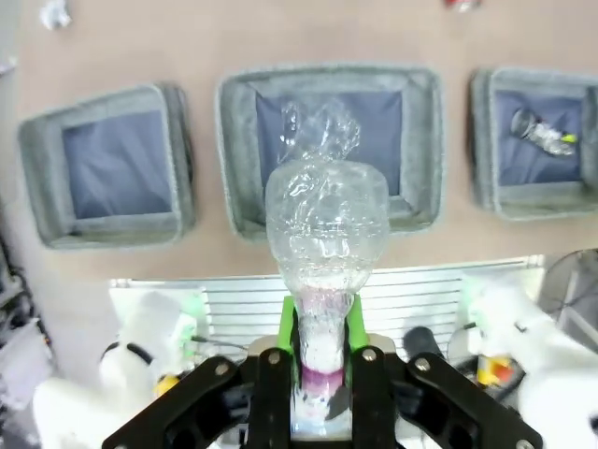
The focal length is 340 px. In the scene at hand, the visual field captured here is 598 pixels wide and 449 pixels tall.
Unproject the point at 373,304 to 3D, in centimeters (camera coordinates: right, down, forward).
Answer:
(15.8, 16.6, 73.3)

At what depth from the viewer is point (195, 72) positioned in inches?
17.41

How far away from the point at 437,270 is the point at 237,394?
68.6 cm

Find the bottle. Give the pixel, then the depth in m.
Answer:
(326, 235), 0.127 m

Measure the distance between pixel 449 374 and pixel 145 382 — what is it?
1.919 ft

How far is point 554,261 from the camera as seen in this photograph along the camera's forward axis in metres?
1.464

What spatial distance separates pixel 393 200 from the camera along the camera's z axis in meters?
0.496

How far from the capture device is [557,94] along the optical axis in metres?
0.425

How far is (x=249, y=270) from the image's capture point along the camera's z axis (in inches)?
21.58

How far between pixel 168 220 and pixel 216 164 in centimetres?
11.8

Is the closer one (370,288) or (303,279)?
(303,279)

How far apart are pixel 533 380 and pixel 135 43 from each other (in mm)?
820

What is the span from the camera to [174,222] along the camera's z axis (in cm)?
50.6

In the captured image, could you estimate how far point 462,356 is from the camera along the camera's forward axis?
777 mm

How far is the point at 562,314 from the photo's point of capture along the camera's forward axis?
5.153 feet

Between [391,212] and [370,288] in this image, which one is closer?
[391,212]

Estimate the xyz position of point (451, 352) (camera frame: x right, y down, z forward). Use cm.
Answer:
(38.3, 31.4, 77.5)

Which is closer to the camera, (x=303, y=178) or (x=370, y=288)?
(x=303, y=178)
